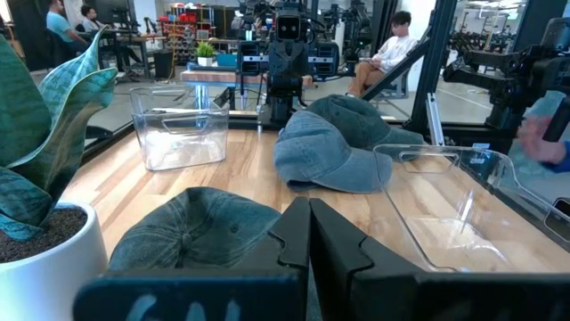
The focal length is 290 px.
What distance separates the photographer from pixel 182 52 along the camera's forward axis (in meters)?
4.312

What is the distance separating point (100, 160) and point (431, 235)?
553mm

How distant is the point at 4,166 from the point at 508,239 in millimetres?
518

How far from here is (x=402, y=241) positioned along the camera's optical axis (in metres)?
0.352

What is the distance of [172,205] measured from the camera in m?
0.310

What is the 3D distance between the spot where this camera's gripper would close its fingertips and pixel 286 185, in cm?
35.3

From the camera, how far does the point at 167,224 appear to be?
28.5 centimetres

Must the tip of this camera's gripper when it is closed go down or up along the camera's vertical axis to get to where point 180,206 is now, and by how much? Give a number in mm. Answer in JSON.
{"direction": "down", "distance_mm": 28}

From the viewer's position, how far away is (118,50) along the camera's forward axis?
175.04 inches

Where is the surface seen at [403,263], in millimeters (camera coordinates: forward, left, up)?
(61, -25, -21)

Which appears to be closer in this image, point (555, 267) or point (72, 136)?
point (72, 136)

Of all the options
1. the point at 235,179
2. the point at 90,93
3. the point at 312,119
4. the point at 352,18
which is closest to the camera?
the point at 90,93

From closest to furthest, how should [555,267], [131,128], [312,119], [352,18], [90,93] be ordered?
1. [90,93]
2. [555,267]
3. [312,119]
4. [131,128]
5. [352,18]

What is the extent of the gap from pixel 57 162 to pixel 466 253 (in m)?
0.423

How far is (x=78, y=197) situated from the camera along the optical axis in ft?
1.339

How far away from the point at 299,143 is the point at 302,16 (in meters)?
0.236

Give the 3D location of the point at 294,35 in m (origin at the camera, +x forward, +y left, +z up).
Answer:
(0.524, -0.013, 0.233)

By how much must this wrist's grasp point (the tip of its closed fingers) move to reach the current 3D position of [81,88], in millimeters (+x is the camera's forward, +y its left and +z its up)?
(74, 143, 67)

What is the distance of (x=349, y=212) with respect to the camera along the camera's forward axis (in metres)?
0.402

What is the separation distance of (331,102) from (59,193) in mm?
526

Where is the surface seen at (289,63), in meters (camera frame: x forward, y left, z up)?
(0.524, -0.005, 0.180)

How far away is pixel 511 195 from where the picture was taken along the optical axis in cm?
45.4

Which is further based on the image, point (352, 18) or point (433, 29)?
point (352, 18)

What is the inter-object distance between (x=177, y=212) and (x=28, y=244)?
123 mm

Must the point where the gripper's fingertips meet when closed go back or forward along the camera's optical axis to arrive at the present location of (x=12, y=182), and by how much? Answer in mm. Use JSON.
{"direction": "forward", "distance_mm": 103}

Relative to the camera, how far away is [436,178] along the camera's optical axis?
1.625ft

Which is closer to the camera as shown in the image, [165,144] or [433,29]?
[165,144]
